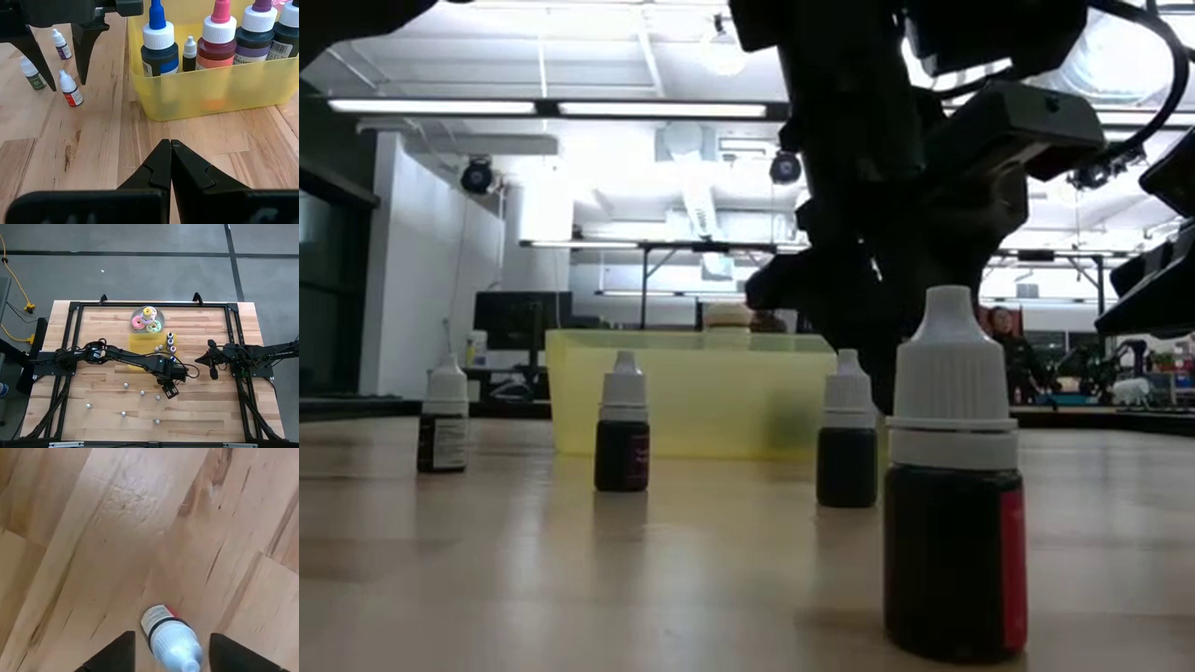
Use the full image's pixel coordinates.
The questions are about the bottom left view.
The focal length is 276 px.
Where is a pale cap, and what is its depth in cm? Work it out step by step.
Location: (171, 647)
Edges: (164, 664), (195, 633)
Span in the image = sqrt((195 - 164)**2 + (664 - 633)**2) = 44 px
True span ~ 1.6 cm
Depth = focal length * true span / span in the image = 276 * 1.6 / 44 = 10.0 cm
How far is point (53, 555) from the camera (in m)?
0.118
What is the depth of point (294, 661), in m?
0.154
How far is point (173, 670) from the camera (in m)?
0.093
